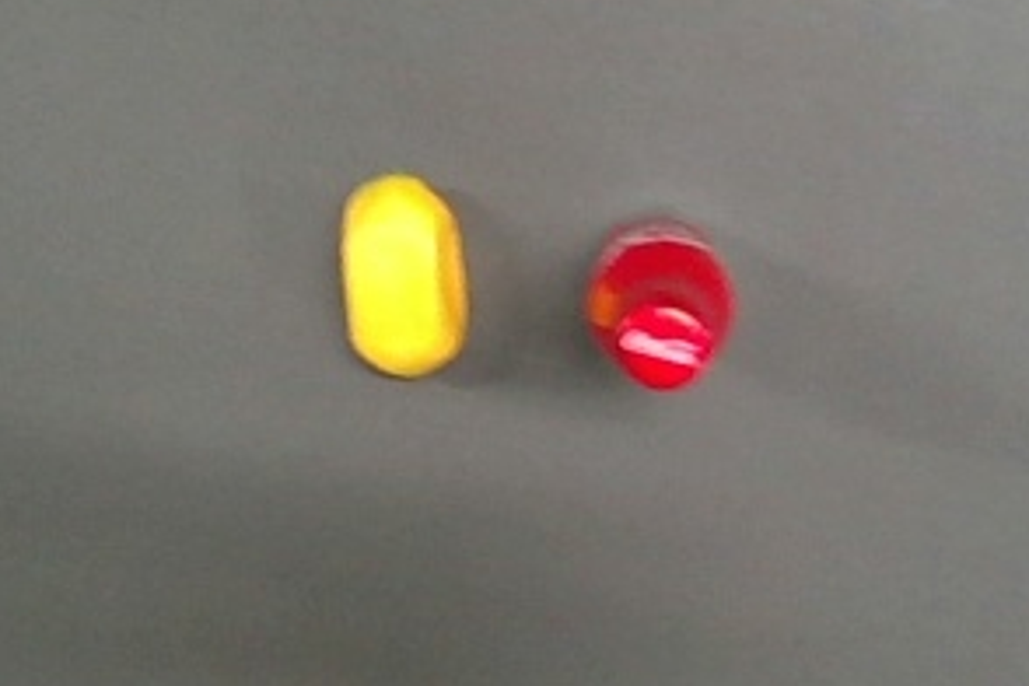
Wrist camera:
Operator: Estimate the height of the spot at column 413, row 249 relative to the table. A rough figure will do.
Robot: About 2 in
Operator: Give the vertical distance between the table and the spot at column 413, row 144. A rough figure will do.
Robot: About 0 in
